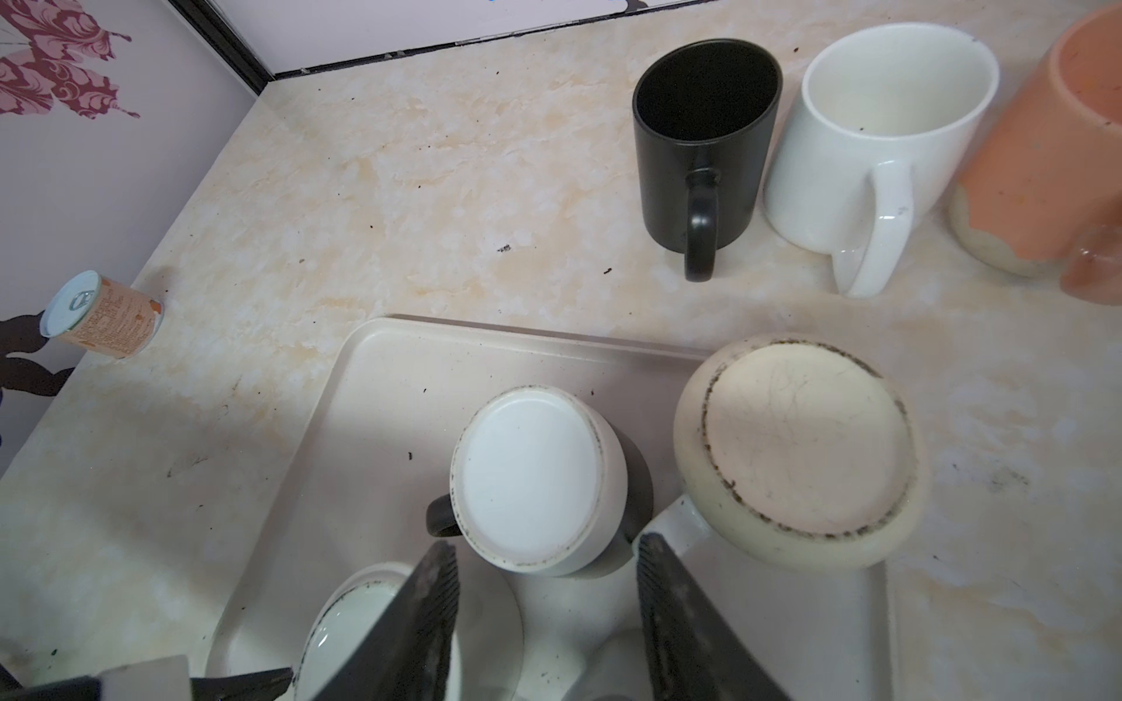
Turn the photo upside down with a half-turn. Is the black mug at (707, 93) then to the left or right of the white mug at (897, 89)?

Right.

Seen from the camera, does reaching the black mug at (707, 93) from its left put the hand between the white mug at (897, 89) and the black mug at (707, 93)?

No.

Is it false that the cream mug at (796, 441) sits left of the photo's centre?

Yes.

A horizontal line sweeps up the photo from the bottom edge. Which of the cream mug at (796, 441) or the black mug at (707, 93) does it touch first?

The cream mug.

